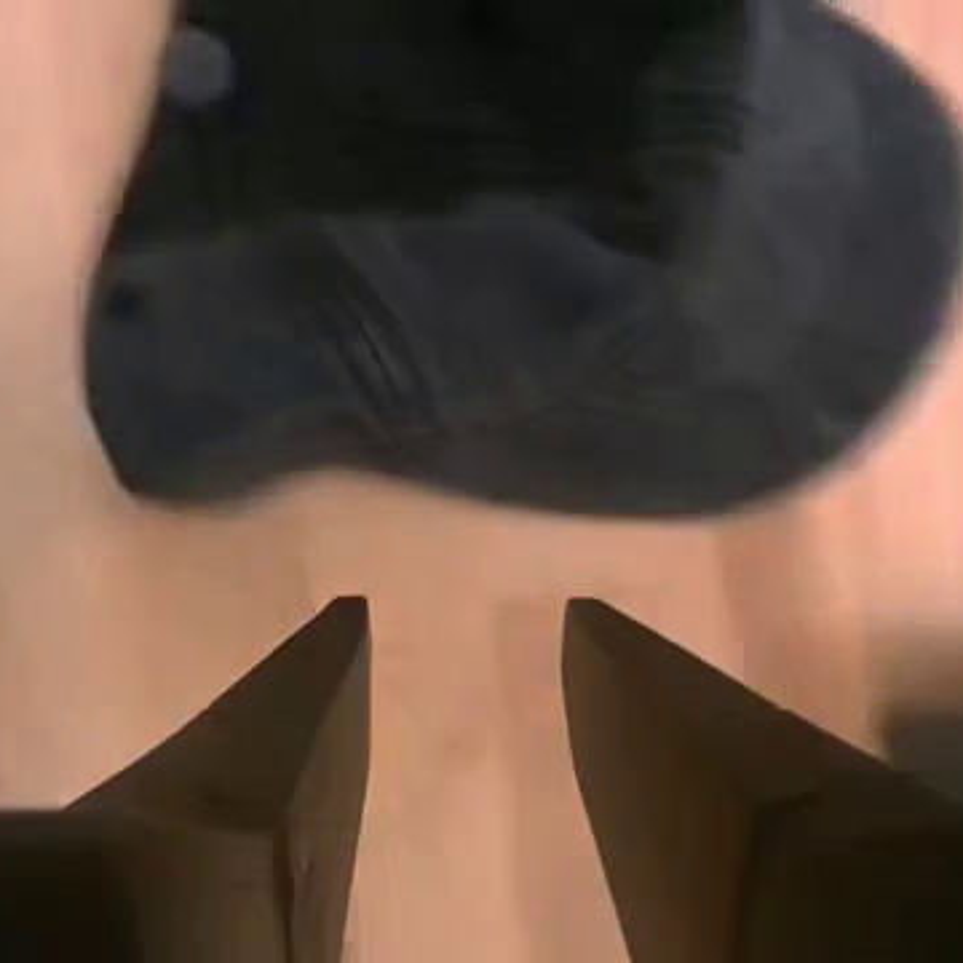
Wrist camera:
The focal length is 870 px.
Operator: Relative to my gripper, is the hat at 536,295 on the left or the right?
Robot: To grasp the hat at 536,295, the jaws have to slide right.
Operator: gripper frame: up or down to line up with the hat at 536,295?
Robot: In the end effector's frame, the vertical direction toward the hat at 536,295 is up.
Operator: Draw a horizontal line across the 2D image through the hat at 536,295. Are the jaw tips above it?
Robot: No.
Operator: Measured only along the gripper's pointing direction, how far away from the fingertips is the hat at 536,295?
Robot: To be level with the hat at 536,295, the gripper must still advance 3.2in.
